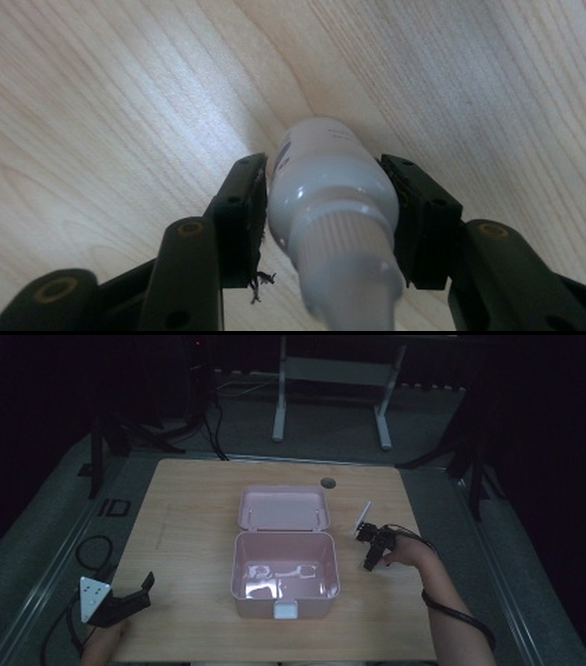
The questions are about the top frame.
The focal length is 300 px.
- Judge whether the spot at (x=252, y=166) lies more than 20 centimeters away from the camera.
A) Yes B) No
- B) No
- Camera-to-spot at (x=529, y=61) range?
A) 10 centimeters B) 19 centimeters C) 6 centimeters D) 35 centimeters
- A) 10 centimeters
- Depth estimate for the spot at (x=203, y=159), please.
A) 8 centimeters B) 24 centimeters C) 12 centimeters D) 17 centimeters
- C) 12 centimeters
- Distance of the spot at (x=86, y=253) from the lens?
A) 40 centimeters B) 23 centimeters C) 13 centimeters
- C) 13 centimeters
